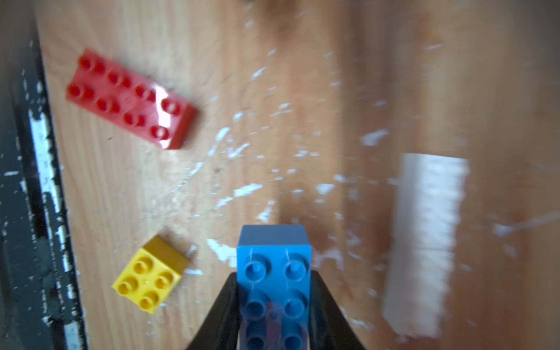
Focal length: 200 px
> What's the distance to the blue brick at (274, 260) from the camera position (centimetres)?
8.5 centimetres
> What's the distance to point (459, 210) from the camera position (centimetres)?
17.5 centimetres
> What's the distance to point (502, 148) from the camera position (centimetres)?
17.5 centimetres
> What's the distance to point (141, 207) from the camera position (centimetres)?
15.0 centimetres
